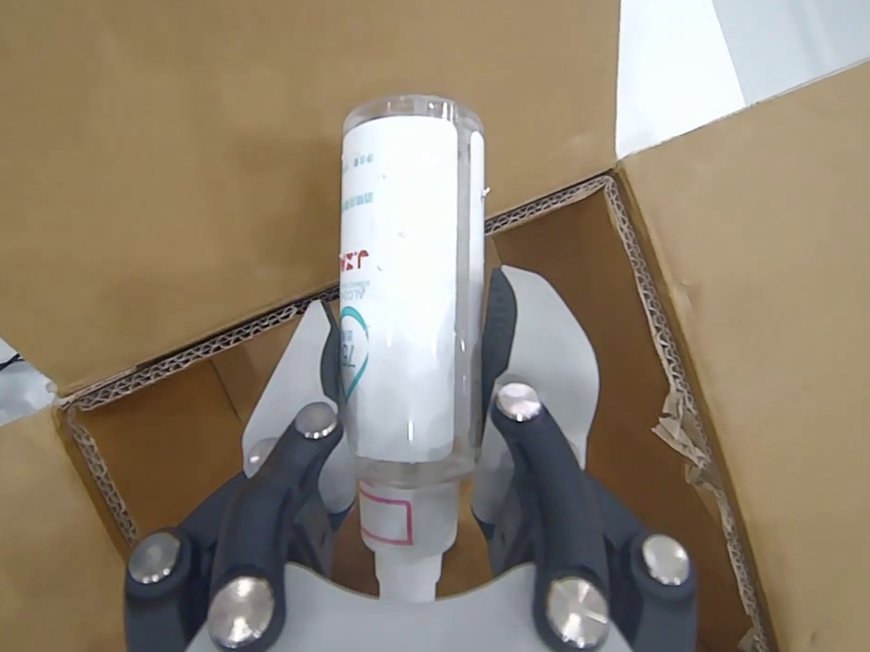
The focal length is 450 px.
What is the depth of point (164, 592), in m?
0.063
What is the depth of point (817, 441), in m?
0.196
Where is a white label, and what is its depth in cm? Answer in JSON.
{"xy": [406, 231], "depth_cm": 10.2}
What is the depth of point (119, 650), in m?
0.151
